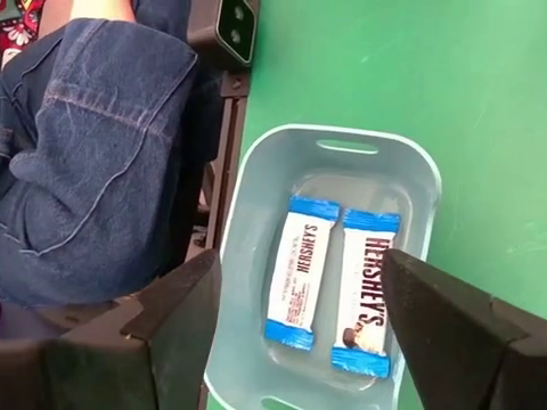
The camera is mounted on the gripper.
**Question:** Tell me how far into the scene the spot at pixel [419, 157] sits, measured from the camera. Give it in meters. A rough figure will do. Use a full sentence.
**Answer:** The spot at pixel [419, 157] sits 0.18m from the camera.

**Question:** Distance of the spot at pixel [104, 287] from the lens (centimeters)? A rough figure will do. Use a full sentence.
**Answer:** In this image, the depth of the spot at pixel [104, 287] is roughly 31cm.

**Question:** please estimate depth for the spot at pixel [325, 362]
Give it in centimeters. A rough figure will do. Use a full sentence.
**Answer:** Relative to the camera, the spot at pixel [325, 362] sits at a depth of 23cm.

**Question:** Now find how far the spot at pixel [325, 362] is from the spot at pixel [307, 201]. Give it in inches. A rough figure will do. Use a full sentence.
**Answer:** The vector from the spot at pixel [307, 201] to the spot at pixel [325, 362] has a length of 4in.

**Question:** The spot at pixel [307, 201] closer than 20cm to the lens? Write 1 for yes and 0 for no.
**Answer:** 0

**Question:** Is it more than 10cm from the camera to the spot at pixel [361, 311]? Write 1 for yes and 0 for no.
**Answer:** 1

